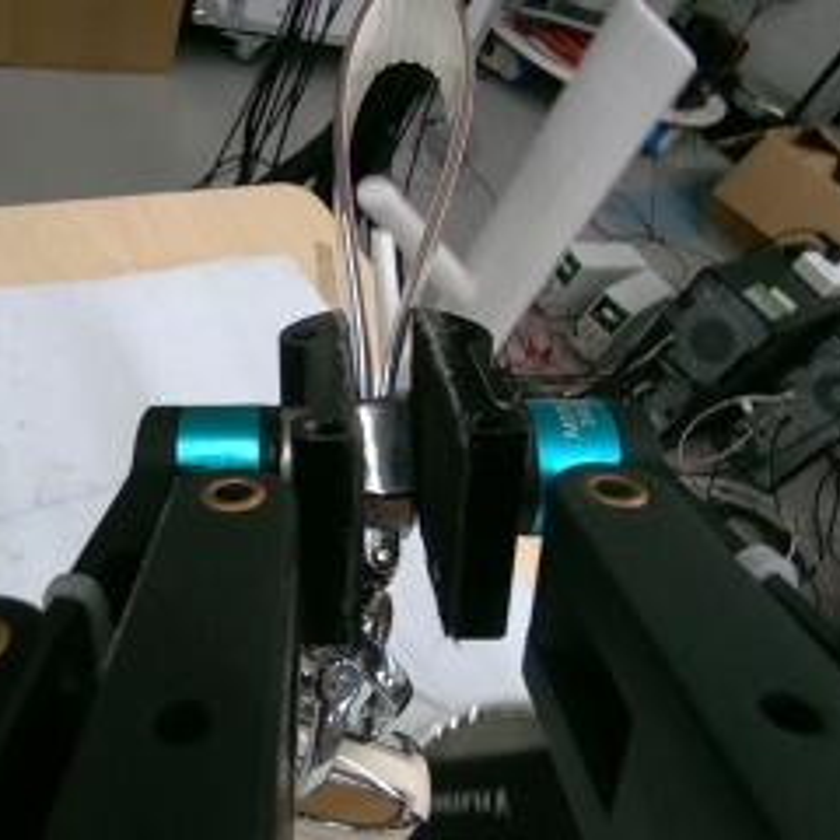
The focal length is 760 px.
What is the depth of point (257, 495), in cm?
7.8
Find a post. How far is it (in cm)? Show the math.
Pixel: (600, 159)
Endpoints: (528, 150), (603, 195)
Apparent size = √((603 − 528)² + (195 − 150)²) = 87 px
Real size ≈ 1.9 cm
Depth = focal length × real size / apparent size = 760 × 1.9 / 87 = 16.6 cm
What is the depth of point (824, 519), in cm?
154.7
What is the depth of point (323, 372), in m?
0.105
